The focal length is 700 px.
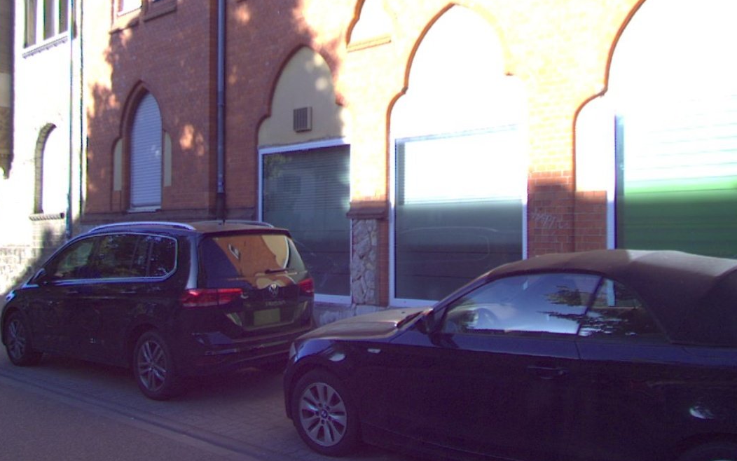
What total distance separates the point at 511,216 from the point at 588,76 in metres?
24.7

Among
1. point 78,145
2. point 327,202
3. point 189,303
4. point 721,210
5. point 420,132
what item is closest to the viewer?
point 189,303

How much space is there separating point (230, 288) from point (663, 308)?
157 inches

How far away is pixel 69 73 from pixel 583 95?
449 inches

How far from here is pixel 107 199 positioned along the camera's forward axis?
13.6 m

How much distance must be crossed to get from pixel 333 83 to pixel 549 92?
3.41m

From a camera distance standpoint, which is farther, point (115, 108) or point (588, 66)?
point (115, 108)

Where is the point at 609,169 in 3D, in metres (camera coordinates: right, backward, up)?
(2.56, -7.50, 0.64)

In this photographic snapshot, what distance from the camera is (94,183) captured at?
13.9 meters

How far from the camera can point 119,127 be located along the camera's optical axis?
13.3 m

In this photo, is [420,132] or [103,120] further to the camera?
[103,120]

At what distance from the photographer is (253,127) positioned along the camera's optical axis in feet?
36.5

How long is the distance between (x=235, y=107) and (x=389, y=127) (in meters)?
3.28

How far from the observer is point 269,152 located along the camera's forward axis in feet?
36.1

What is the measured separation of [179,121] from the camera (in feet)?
39.4

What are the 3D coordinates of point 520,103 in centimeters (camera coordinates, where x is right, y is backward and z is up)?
(176, -815, 144)

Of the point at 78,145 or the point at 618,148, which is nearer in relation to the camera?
the point at 618,148

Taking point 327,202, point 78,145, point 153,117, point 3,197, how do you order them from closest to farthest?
point 153,117 → point 78,145 → point 3,197 → point 327,202

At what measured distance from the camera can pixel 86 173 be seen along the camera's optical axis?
1405 centimetres

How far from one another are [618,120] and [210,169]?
6648mm

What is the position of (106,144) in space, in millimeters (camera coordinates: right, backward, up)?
(-5129, -13558, 1632)

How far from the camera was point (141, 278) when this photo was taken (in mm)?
6760

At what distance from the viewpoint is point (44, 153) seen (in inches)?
642
